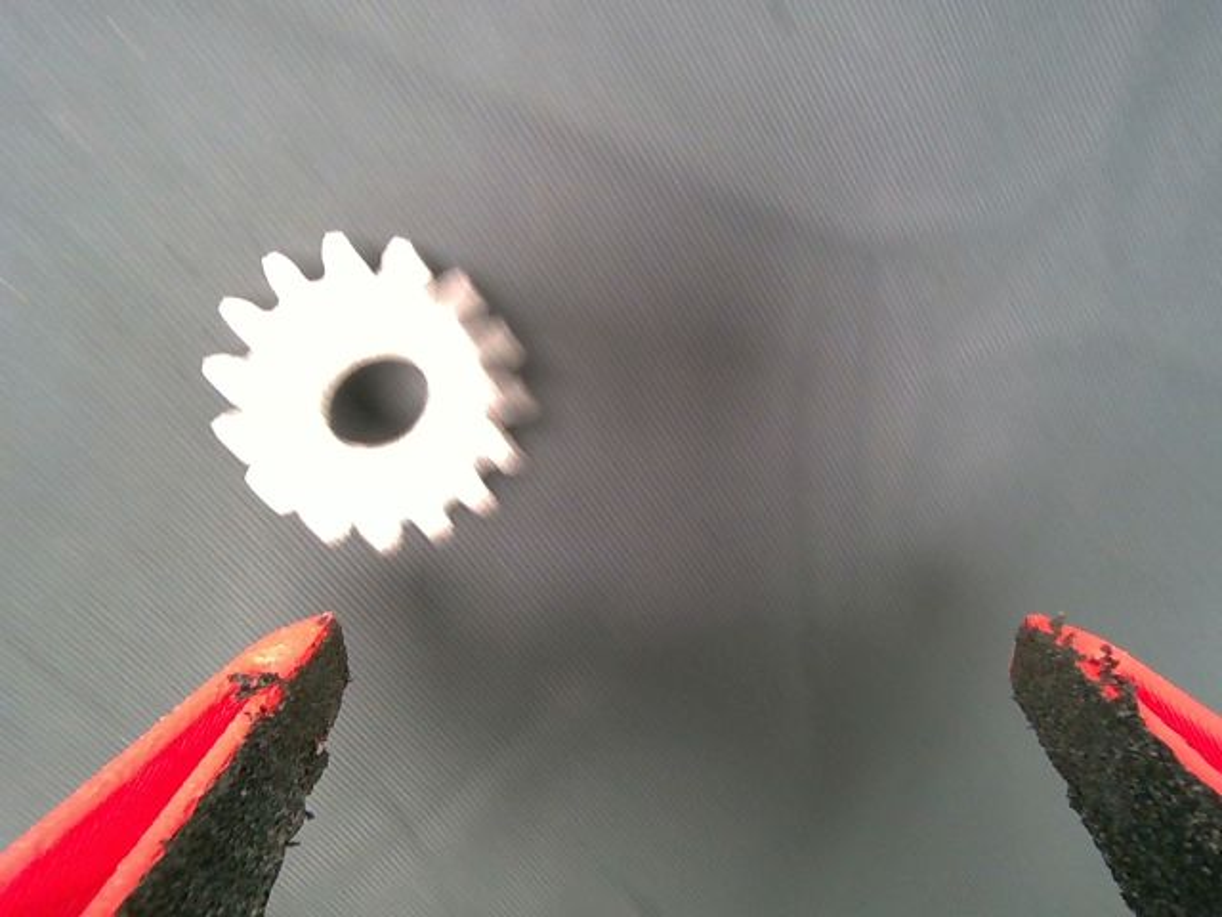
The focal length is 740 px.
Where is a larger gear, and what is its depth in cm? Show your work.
Location: (354, 319)
Opposite edges: (249, 468), (485, 313)
Span in the image = √((485 − 249)² + (468 − 313)²) = 282 px
Actual span ≈ 4.3 cm
Depth = focal length × actual span ÷ span in the image = 740 × 4.3 ÷ 282 = 11.3 cm
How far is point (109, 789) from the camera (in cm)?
6.5
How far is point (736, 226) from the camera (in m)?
0.131
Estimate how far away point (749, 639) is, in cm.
15.0
